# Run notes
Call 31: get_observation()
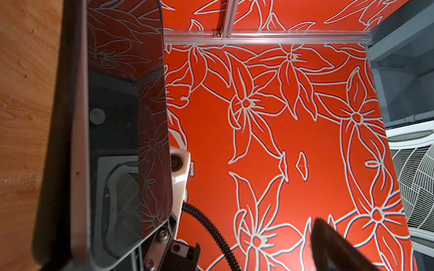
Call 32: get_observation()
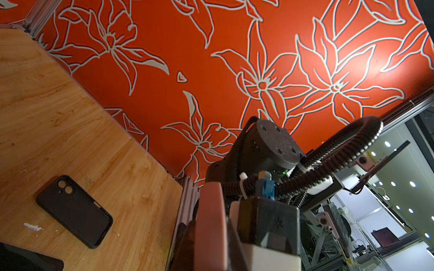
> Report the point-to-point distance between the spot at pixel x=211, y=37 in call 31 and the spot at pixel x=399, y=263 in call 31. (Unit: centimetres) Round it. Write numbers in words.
Eighty-nine centimetres
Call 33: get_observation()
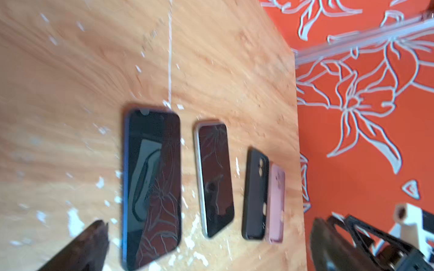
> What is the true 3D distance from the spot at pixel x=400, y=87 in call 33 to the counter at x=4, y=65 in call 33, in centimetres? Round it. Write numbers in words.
Eighty-five centimetres
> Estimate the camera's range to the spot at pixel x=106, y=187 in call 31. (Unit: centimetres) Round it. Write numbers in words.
Eight centimetres
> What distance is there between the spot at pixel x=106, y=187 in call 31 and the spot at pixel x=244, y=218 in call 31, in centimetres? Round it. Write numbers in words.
Sixty-four centimetres
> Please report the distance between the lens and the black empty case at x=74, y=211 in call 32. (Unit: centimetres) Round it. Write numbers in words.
Forty-two centimetres
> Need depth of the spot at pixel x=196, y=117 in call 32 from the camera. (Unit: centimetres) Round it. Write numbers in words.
Seventy-six centimetres
